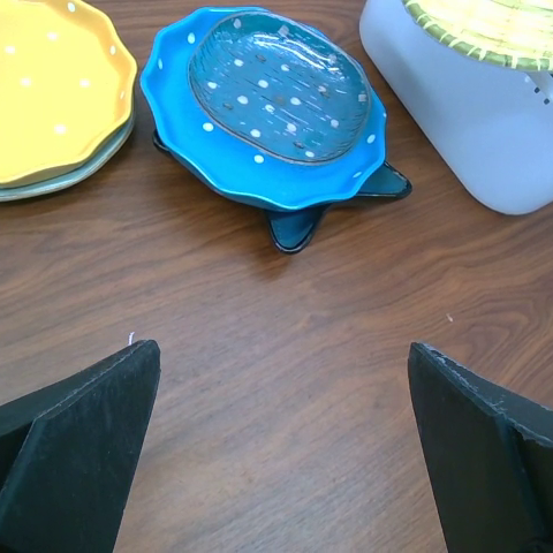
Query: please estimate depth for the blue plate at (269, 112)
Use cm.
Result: 36.3 cm.
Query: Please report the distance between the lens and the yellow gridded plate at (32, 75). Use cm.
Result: 33.6 cm.
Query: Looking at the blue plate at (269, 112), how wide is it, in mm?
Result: 193 mm.
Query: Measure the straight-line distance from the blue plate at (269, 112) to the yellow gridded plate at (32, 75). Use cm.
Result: 18.0 cm.
